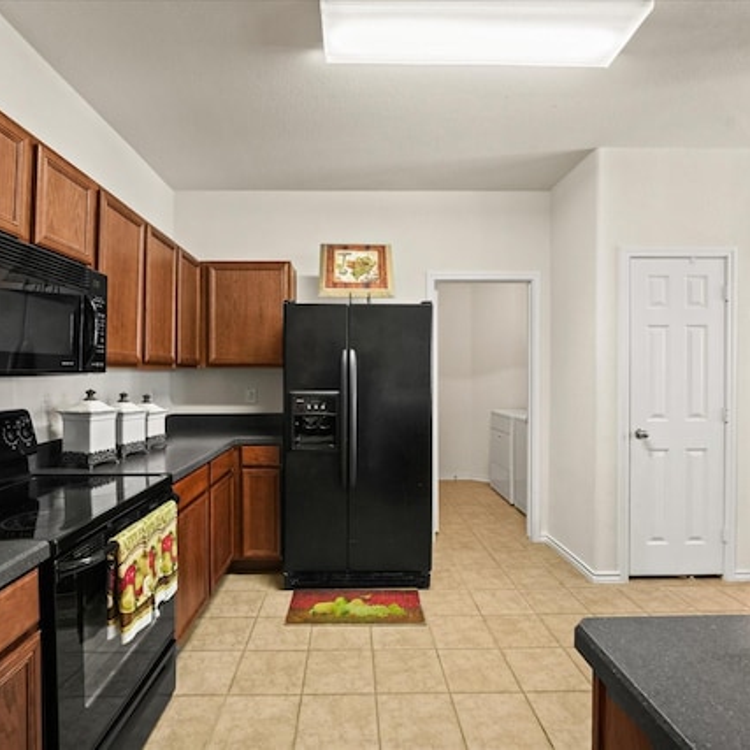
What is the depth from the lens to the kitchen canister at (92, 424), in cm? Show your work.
Edge pixels: (89, 388), (89, 468)
Physical size across the view ≈ 34.7 cm
Apparent size = 468 − 388 = 80 px
Focal length ≈ 560 px
Depth = focal length × physical size / apparent size = 560 × 34.7 / 80 = 242.9 cm
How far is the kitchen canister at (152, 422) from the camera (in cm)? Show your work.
Edge pixels: (149, 394), (156, 450)
Physical size across the view ≈ 31.0 cm
Apparent size = √((156 − 149)² + (450 − 394)²) = 56 px
Depth = focal length × physical size / apparent size = 560 × 31.0 / 56 = 310.0 cm
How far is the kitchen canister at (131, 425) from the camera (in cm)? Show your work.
Edge pixels: (124, 392), (125, 457)
Physical size across the view ≈ 31.6 cm
Apparent size = √((125 − 124)² + (457 − 392)²) = 65 px
Depth = focal length × physical size / apparent size = 560 × 31.6 / 65 = 272.2 cm
